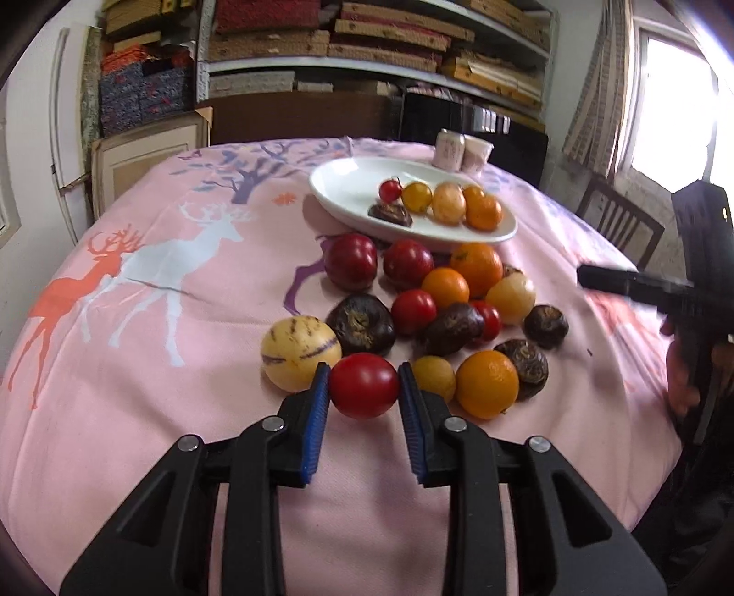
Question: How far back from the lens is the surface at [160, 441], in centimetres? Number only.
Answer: 10.0

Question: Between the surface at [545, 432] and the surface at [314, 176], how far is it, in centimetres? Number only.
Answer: 32.5

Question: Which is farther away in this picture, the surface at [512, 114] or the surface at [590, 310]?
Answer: surface at [512, 114]

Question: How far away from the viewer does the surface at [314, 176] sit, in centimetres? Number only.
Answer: 29.9

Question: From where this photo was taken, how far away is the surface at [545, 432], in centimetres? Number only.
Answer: 12.9

